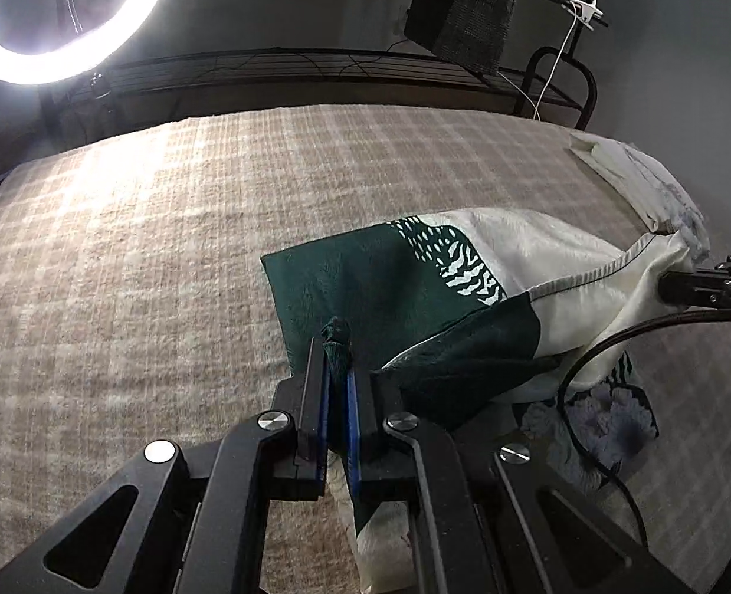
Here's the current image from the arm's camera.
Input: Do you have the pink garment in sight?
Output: No.
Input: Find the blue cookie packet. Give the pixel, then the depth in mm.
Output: I can't spot any blue cookie packet.
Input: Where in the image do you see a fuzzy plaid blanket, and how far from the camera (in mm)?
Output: (127,250), 241 millimetres
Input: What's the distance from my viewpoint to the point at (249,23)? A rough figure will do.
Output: 930 millimetres.
